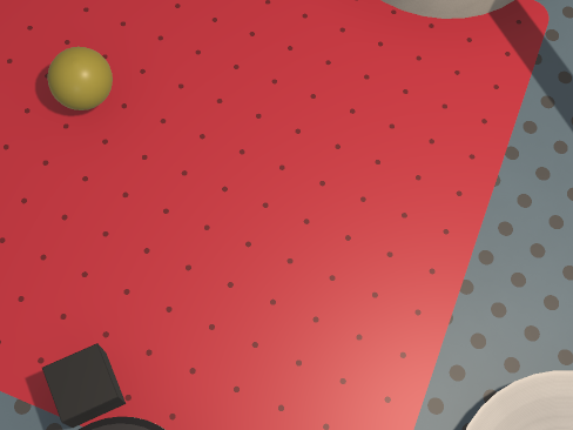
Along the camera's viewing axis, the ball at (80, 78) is 50 centimetres out.
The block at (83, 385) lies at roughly 45 centimetres from the camera.
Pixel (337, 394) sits 48 centimetres from the camera.
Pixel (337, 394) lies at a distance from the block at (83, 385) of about 14 centimetres.
